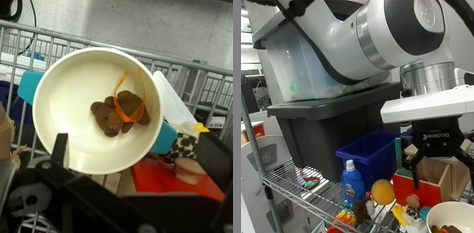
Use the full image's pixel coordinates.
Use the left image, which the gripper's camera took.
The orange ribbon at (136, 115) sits 0.259 meters from the camera.
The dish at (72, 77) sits 0.257 meters from the camera.
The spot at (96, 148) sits 0.271 meters from the camera.
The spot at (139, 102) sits 0.255 meters from the camera.
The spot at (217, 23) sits 0.963 meters from the camera.
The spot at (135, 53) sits 0.274 meters from the camera.
